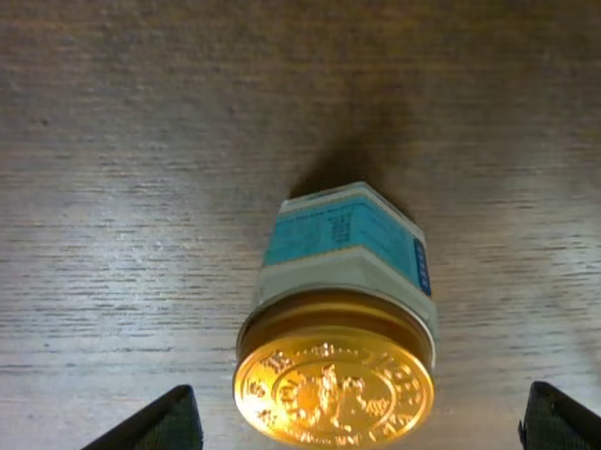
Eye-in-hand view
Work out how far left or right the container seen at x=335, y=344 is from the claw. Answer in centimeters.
0.4 left

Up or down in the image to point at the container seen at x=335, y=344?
up

